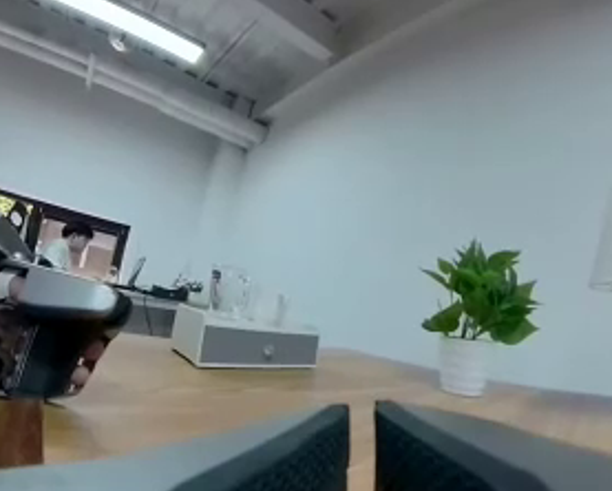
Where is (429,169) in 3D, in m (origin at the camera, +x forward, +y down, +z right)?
(1.590, -0.390, 0.624)

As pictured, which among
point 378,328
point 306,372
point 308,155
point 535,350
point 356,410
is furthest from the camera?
point 308,155

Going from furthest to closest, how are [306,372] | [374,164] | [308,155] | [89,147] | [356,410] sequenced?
1. [89,147]
2. [308,155]
3. [374,164]
4. [306,372]
5. [356,410]

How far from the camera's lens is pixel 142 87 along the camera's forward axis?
2.799 meters

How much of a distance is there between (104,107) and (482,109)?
3499mm

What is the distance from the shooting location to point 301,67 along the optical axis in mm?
2895

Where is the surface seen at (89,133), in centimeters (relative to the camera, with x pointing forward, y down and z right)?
(304.9, -110.1, -221.7)

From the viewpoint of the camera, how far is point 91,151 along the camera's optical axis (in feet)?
10.102

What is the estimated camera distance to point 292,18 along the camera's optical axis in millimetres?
2108

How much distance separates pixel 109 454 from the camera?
0.198 meters

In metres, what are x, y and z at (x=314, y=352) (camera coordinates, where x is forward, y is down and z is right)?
(0.640, 0.210, 0.015)

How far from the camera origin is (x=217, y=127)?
10.874 feet

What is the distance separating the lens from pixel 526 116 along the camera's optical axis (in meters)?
1.191

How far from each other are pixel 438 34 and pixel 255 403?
83.44 inches

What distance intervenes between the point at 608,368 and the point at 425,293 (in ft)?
2.714

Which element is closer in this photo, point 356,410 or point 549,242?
point 356,410

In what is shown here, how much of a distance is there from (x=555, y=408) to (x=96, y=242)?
387.0 cm

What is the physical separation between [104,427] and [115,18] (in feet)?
8.480

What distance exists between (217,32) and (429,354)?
10.113ft

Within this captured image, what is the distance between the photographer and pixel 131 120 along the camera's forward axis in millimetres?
3280

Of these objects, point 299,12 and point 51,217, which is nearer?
point 299,12

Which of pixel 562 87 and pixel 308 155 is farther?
pixel 308 155

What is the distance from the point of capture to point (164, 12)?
8.282 ft
